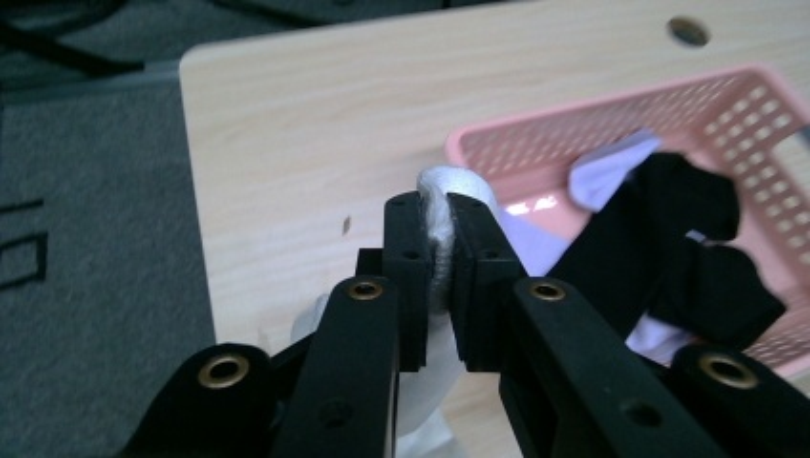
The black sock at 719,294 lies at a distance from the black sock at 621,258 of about 0.07m.
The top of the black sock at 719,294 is 0.04m above the work surface.
